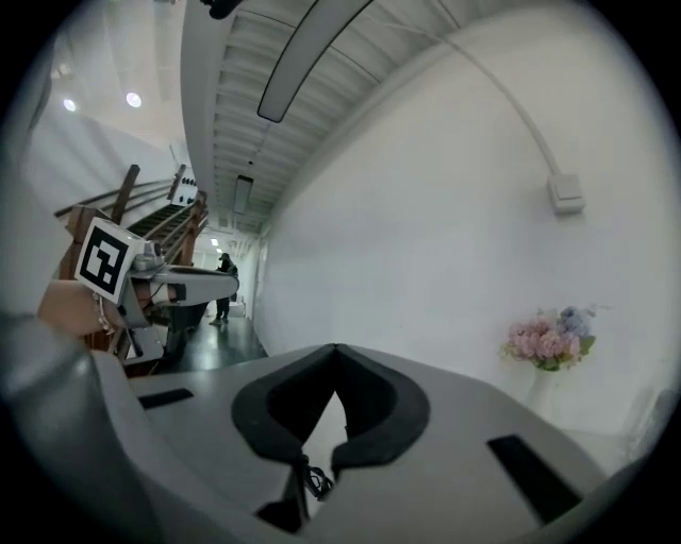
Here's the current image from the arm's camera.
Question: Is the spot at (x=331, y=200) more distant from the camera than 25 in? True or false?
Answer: True.

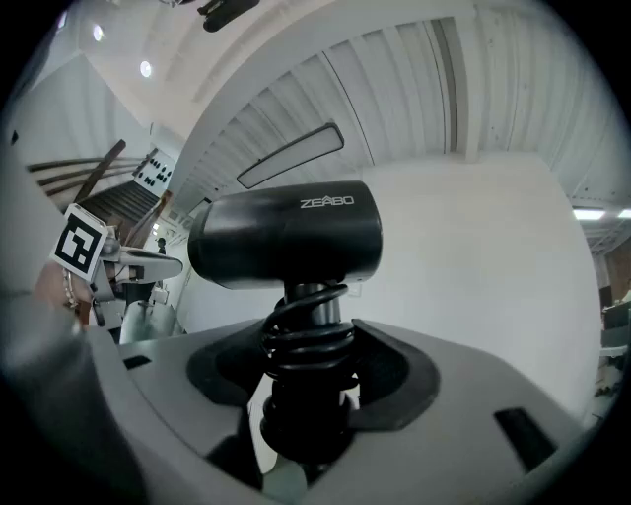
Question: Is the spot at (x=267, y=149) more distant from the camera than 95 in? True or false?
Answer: False.

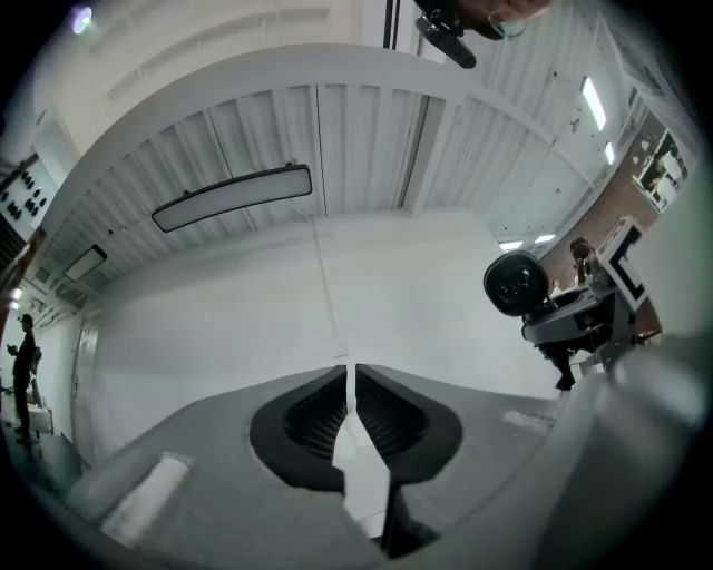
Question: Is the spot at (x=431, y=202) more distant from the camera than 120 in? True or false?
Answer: False.

